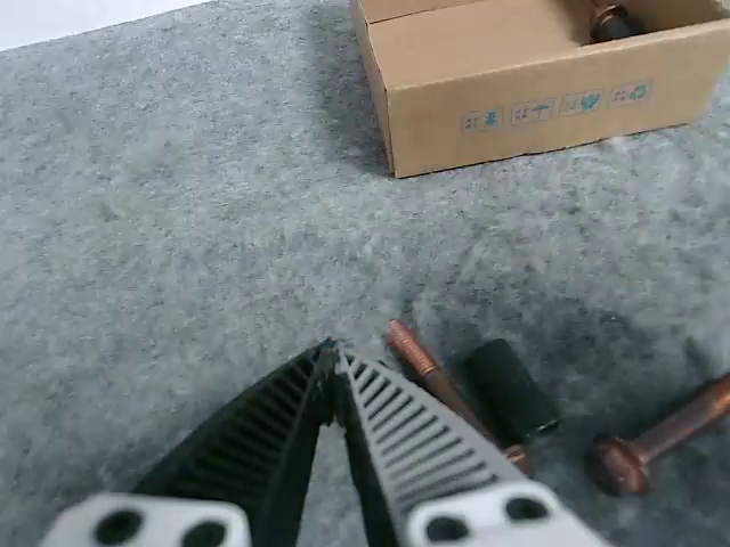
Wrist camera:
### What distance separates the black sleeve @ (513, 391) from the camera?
172 mm

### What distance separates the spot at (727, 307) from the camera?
191 mm

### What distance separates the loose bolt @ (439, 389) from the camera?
181 mm

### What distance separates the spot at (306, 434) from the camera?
103 mm

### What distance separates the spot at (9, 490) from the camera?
188 mm

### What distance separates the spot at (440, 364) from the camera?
193 mm

